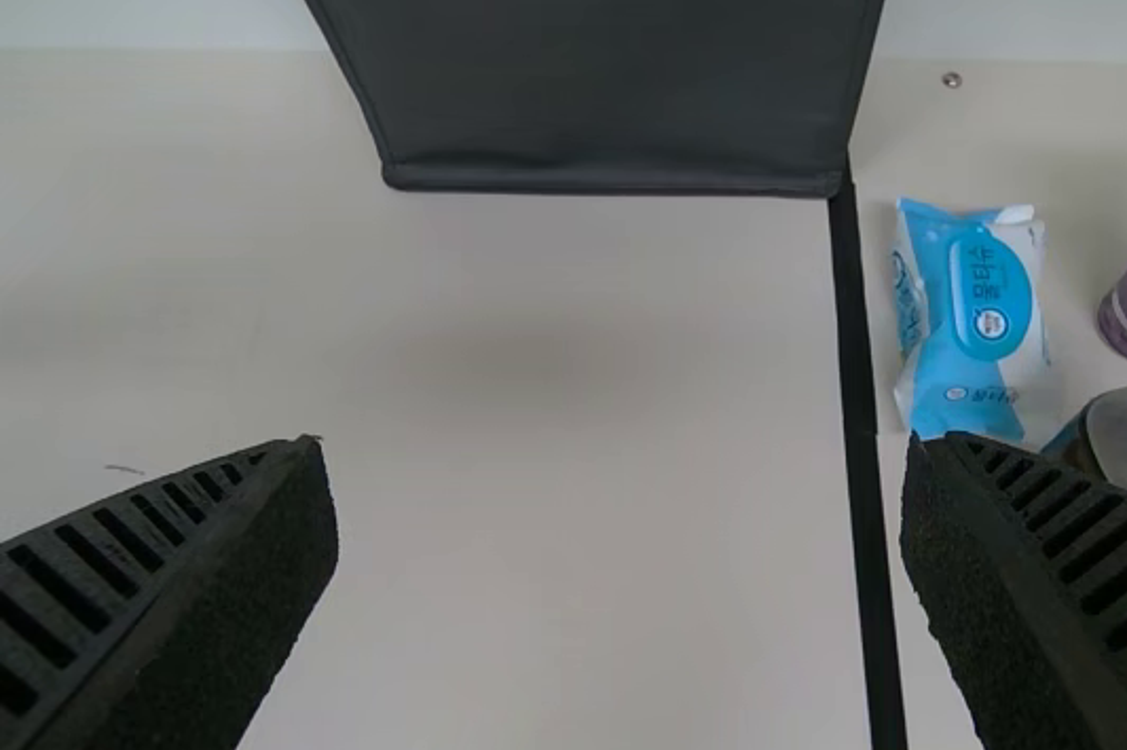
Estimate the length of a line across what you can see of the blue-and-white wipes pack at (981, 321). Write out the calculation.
Actual size ≈ 7.7 cm
Endpoints: (900, 323), (1042, 321)
Size in the image = √((1042 − 900)² + (323 − 321)²) = 142 px
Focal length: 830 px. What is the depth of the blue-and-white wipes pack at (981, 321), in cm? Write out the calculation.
Distance from the camera = focal length × actual size / size in the image = 830 × 7.7 / 142 = 45.0 cm
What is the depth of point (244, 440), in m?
0.468
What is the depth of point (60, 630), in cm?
7.2
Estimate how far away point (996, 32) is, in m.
0.583
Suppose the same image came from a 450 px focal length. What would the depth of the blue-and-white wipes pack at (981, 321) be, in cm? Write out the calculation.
Distance from the camera = focal length × actual size / size in the image = 450 × 7.7 / 142 = 24.4 cm
